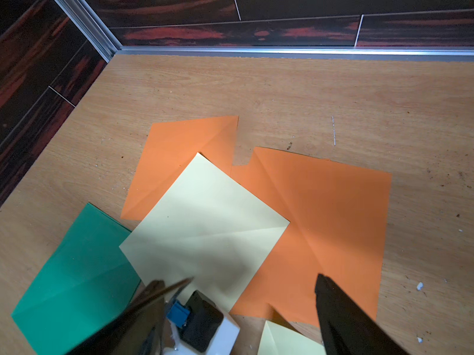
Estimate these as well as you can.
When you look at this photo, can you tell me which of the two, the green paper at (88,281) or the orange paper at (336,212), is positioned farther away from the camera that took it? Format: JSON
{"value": "green paper"}

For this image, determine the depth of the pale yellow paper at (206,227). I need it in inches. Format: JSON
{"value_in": 11.5}

